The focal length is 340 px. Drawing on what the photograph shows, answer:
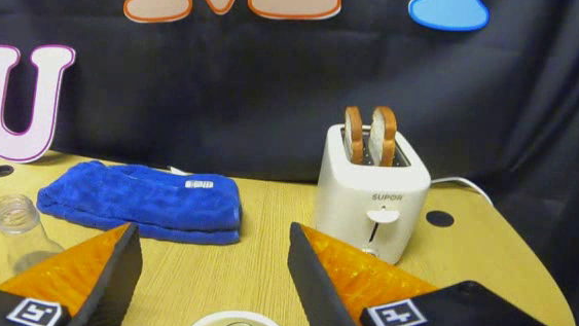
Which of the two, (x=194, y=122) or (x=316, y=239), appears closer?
(x=316, y=239)

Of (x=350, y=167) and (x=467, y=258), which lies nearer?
(x=350, y=167)

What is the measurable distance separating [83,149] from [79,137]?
36 mm

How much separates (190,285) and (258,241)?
0.438 ft

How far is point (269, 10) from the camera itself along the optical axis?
0.490 m

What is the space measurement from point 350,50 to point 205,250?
1.400 ft

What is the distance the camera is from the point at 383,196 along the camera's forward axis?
14.12 inches

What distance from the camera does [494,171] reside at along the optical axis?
608 mm

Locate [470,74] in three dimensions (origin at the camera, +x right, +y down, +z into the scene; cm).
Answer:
(34.1, -15.7, 52.3)

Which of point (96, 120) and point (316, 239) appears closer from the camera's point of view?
point (316, 239)

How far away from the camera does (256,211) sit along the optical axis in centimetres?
55.7

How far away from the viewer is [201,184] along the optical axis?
55.6cm

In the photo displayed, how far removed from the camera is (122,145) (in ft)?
2.108

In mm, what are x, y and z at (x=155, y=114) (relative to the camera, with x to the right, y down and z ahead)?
(-261, -102, 602)

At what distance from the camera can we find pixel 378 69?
21.38 inches

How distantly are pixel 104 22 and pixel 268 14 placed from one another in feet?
1.032

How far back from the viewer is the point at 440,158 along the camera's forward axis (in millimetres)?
606

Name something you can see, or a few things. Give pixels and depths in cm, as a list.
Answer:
- folded blue cloth [145, 200]: 48.8 cm
- round wooden table [201, 277]: 39.8 cm
- white toaster [371, 194]: 36.0 cm
